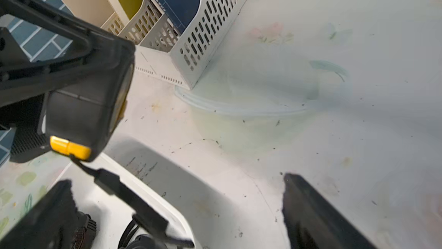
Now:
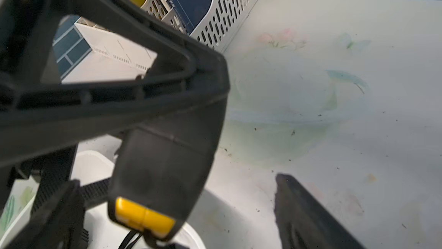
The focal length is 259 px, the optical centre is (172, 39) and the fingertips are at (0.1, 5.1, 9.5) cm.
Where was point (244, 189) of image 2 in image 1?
[233, 177]
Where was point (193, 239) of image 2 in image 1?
[179, 219]
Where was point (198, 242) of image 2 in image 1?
[183, 222]
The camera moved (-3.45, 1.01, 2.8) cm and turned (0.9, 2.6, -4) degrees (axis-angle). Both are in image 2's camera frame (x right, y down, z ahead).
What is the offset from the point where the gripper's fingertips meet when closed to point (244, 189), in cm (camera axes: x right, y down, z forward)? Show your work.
Match in image 1: (233, 177)
Lens distortion: small
With the camera's turn undone = (233, 177) rotated by (-0.9, -2.6, 4) degrees = (211, 185)
Shift in x = 211 - 244 = -33 px
Pixels from centre = 211 - 172 = 39 px
Depth = (focal length · move right - pixels from centre · move ahead) / shift = (259 · (-3.45) - 39 · 2.8) / (-33) = (-893.55 - 109.2) / (-33) = -1002.75 / (-33) = 30.4 cm
Right of the camera ≈ 8.4 cm
Down from the camera ≈ 16.4 cm
Offset = (right, down, depth) - fingertips = (8.4, 16.4, 30.4) - (0.1, 5.1, 9.5) = (8.3, 11.3, 20.9) cm
Would the fingertips close on that exact spot? no
